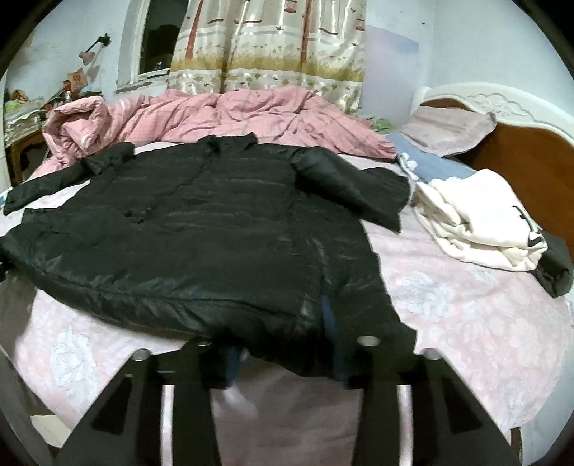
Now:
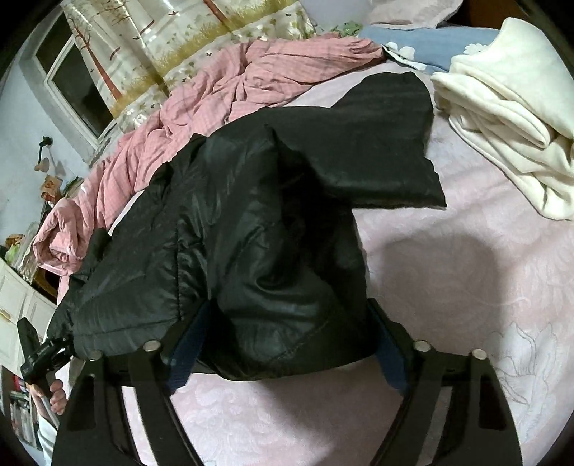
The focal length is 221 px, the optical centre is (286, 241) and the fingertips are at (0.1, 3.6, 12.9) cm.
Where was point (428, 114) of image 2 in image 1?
[405, 199]
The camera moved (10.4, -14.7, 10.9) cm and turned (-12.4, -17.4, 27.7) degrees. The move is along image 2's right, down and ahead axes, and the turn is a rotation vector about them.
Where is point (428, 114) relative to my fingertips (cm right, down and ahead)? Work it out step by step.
Same point in image 1: (405, 199)
Lens distortion: too large to triangulate
Depth by eye ≈ 16.5 cm
Right of the camera ≈ 14.8 cm
Down from the camera ≈ -13.2 cm
From the fingertips = (right, down, depth) - fingertips = (14.8, -13.2, 16.5) - (0.1, 3.6, 12.9) = (14.7, -16.8, 3.6) cm
Between the fingers? no
